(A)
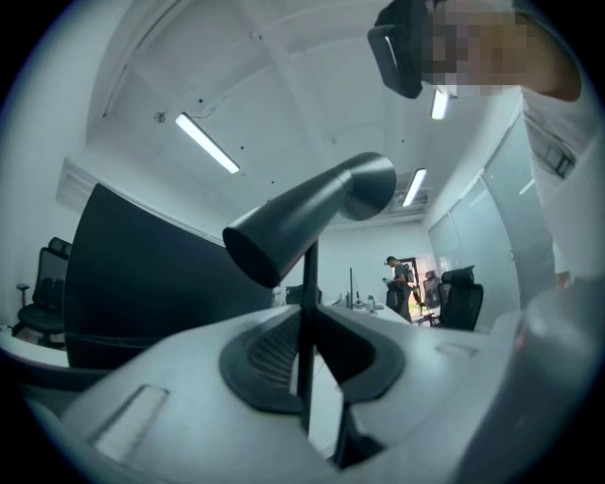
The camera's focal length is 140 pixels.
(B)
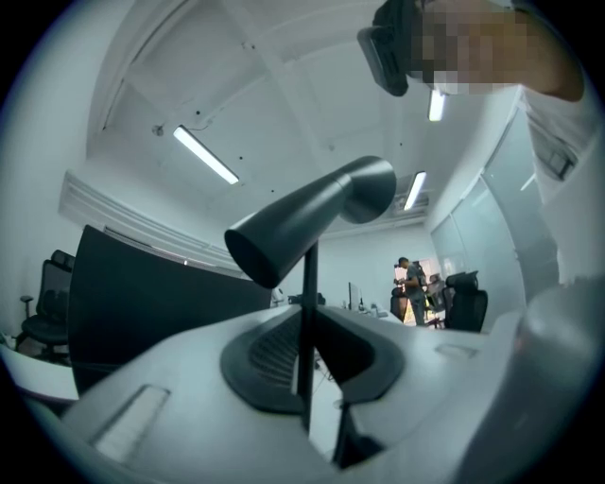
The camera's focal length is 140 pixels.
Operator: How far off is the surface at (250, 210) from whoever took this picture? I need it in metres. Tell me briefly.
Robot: About 3.84 meters from the camera.
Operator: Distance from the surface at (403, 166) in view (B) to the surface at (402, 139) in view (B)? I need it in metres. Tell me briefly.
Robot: Looks like 0.76 meters.
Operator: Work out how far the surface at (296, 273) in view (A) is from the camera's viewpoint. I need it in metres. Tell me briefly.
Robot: About 4.40 meters from the camera.
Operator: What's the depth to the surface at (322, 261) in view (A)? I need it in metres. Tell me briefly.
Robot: Roughly 4.38 meters.
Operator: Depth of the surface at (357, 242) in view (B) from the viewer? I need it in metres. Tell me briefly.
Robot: That's 4.24 meters.
